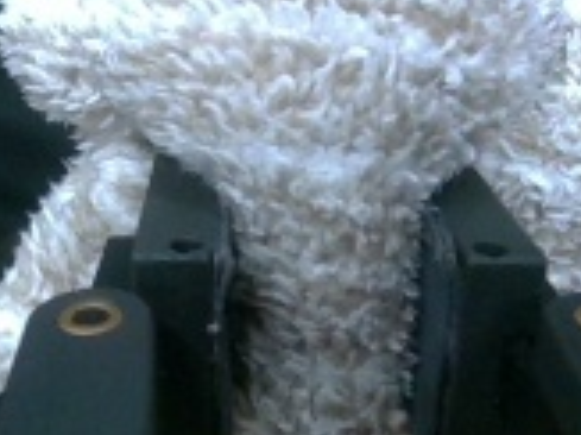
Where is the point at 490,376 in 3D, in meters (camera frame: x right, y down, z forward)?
(0.020, 0.016, 0.081)

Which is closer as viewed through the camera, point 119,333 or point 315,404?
point 119,333

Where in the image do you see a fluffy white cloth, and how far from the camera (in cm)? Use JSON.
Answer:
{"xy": [311, 41], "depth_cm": 8.9}

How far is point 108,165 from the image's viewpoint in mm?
106

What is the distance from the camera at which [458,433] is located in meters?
0.083

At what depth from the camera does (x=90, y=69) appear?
0.095m

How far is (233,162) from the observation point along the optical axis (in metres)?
0.090

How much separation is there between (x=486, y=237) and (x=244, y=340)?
1.18 inches

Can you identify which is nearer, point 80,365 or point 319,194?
point 80,365

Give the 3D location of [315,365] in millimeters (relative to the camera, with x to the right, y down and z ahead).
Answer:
(3, 17, 92)

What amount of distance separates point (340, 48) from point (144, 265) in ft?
0.113

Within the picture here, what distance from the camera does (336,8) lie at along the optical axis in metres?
0.092

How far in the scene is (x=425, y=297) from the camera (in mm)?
89

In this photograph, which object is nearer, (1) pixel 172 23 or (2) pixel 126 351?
(2) pixel 126 351

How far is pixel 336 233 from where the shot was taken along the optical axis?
0.089 m

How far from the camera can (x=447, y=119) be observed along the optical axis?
93mm

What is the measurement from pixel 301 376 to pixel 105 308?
0.096ft
